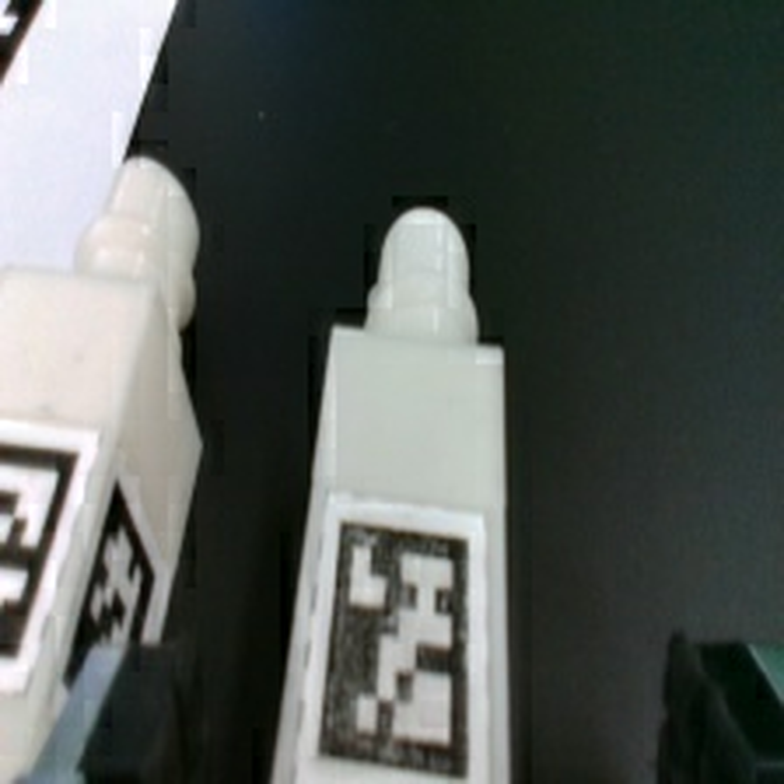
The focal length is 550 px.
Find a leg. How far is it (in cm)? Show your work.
Position in the image: (414, 456)
Endpoints: (313, 497), (505, 497)
Apparent size = 505 − 313 = 192 px
Real size ≈ 3.0 cm
Depth = focal length × real size / apparent size = 550 × 3.0 / 192 = 8.6 cm
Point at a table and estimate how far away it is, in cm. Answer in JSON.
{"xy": [631, 211], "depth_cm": 15.3}
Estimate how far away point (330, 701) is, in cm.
7.3
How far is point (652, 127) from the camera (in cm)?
16.7
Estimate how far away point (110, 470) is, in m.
0.089
